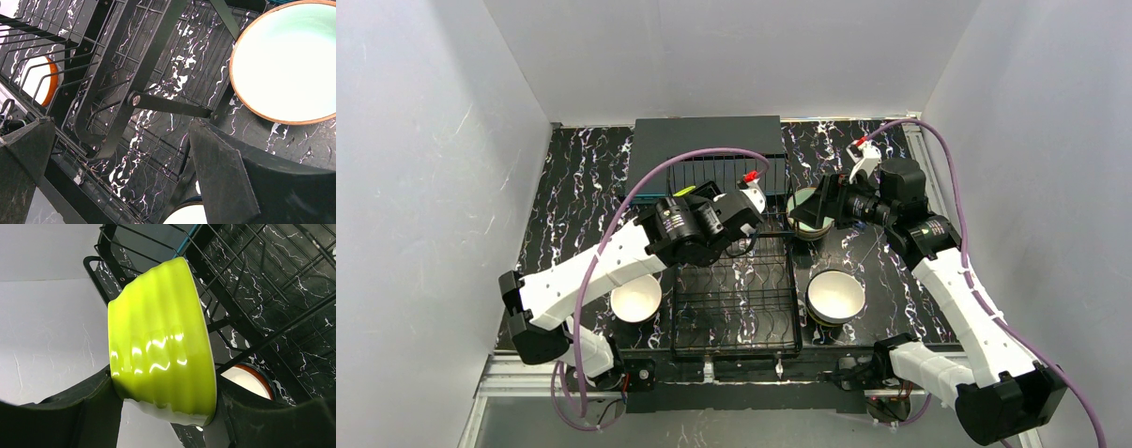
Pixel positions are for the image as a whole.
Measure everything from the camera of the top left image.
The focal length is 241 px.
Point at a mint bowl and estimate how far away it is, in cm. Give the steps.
Pixel: (302, 63)
Edge pixels: (298, 1), (298, 125)
Span in pixels = 125 - 1 = 124 px
Actual span ~ 11.7 cm
Distance from the camera = focal length * actual span / span in pixels = 241 * 11.7 / 124 = 22.7 cm
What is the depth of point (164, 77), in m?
0.42
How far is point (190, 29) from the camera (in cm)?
41.0
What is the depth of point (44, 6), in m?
0.66
